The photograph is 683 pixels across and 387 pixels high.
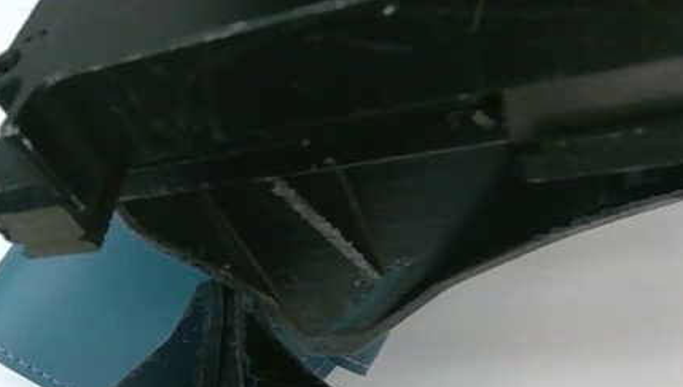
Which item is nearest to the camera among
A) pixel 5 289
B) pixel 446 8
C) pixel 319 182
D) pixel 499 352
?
pixel 446 8

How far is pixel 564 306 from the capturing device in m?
0.19

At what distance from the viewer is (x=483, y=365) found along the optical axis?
0.616 ft

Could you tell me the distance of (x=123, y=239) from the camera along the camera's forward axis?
0.469 ft

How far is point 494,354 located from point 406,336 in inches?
0.99

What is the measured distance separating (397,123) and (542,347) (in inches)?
5.46

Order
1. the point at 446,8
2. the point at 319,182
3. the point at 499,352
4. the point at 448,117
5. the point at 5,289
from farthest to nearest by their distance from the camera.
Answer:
the point at 499,352
the point at 5,289
the point at 319,182
the point at 448,117
the point at 446,8

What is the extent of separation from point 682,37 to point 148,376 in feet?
0.23

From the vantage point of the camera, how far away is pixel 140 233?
0.294 feet

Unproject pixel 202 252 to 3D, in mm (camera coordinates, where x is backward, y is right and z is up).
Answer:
(-103, -21, -9)

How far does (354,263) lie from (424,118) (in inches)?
2.00

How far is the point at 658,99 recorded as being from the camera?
54 mm

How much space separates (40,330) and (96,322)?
12 millimetres

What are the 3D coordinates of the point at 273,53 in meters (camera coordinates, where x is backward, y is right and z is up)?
(-0.049, -0.005, 0.010)

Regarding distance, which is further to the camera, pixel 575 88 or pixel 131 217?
pixel 131 217

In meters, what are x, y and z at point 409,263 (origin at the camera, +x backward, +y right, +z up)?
(-0.115, 0.011, -0.012)

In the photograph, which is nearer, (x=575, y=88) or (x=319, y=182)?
(x=575, y=88)

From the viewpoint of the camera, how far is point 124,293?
0.470ft

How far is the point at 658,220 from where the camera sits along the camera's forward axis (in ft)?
0.61

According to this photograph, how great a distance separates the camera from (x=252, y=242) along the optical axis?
112 mm

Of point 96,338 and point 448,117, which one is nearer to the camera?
point 448,117

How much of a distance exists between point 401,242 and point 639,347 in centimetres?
11.5

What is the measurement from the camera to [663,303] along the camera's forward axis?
19.4 centimetres
